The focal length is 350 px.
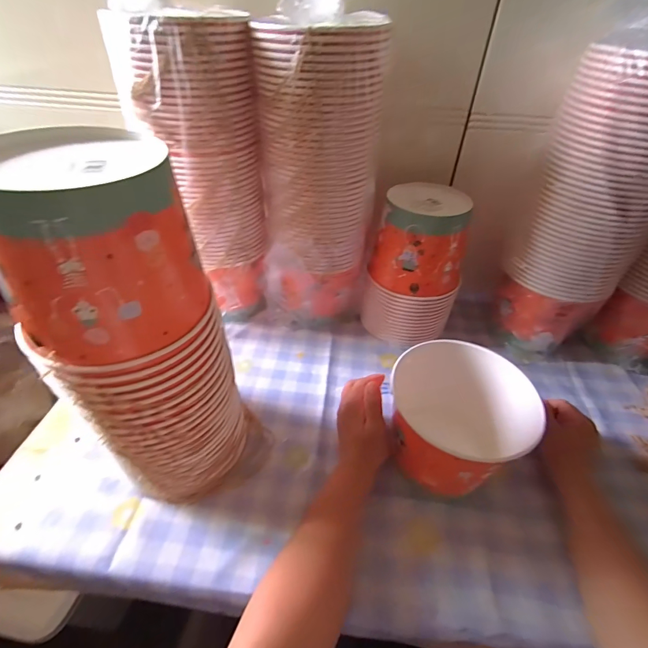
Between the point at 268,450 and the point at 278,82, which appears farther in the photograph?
the point at 268,450

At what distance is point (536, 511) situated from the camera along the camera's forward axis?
0.436 meters

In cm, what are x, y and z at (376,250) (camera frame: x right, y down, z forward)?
(8.9, -12.3, 59.5)

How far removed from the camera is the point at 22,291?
24.1 centimetres

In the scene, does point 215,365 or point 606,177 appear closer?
point 215,365

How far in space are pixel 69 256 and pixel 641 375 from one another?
0.822 meters

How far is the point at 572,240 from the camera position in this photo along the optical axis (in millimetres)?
500

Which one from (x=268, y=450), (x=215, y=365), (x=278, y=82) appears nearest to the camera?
(x=215, y=365)

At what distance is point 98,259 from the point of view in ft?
0.770

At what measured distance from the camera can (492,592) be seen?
0.380 m

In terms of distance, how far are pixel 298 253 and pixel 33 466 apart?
0.455m

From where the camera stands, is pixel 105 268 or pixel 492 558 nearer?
pixel 105 268

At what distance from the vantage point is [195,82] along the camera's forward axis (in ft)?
1.305

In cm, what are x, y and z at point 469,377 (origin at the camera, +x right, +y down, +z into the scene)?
(19.9, 7.3, 48.3)

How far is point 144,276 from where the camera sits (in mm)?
262

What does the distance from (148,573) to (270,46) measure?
1.930 ft

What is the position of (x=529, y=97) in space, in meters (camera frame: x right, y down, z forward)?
(0.299, -0.330, 0.516)

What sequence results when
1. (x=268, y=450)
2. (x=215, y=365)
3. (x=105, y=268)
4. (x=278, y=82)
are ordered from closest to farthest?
(x=105, y=268) → (x=215, y=365) → (x=278, y=82) → (x=268, y=450)

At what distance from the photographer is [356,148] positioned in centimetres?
45.3

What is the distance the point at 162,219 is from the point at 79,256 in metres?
0.058

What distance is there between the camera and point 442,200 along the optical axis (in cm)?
55.2

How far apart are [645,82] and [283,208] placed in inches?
16.75

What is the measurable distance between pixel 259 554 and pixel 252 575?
0.021 meters
